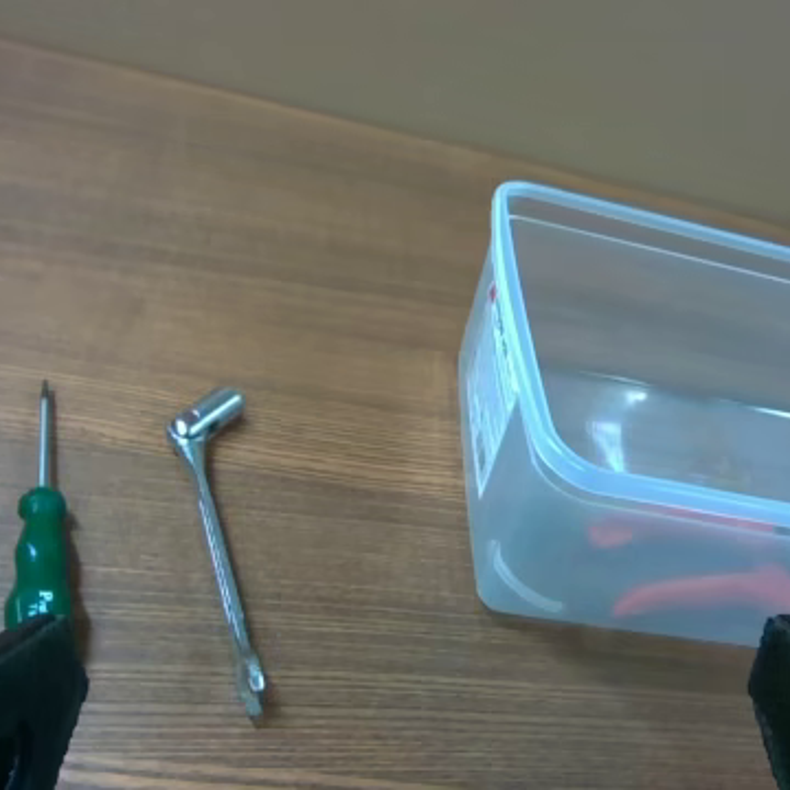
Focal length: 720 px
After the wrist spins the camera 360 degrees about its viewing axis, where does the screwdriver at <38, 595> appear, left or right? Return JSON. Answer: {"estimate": "left"}
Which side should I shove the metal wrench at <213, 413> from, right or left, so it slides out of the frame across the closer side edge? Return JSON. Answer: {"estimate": "right"}
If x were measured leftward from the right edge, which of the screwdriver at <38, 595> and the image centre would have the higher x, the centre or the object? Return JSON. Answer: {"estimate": "the object"}
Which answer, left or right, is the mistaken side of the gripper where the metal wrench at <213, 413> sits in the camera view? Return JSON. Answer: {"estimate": "right"}
